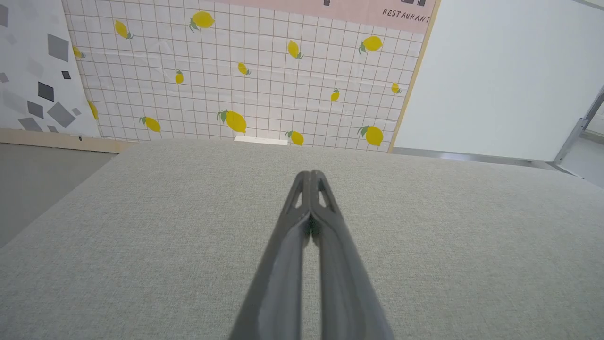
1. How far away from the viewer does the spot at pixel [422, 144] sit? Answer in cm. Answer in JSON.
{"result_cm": 123}
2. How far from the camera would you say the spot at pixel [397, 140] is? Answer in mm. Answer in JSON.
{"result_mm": 1203}
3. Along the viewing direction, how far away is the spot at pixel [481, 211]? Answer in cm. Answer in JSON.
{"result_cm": 34}
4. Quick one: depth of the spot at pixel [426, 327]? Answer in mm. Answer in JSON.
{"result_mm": 193}
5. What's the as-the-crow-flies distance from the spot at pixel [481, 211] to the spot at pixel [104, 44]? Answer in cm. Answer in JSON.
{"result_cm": 117}
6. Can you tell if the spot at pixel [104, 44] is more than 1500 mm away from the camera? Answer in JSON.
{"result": false}
